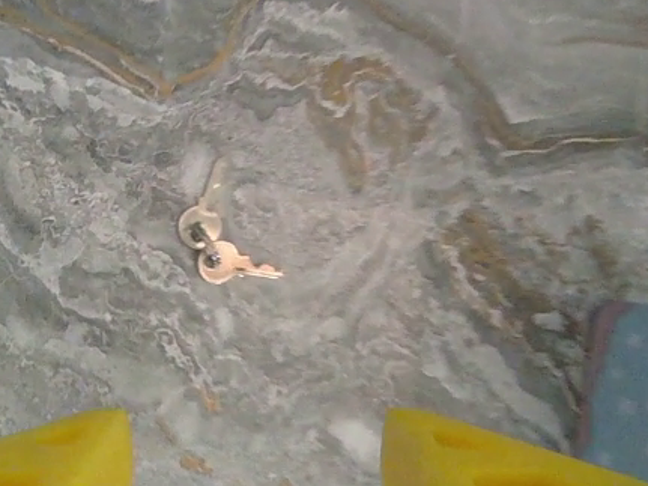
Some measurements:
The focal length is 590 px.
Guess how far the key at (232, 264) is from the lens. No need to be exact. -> Approximately 20cm.
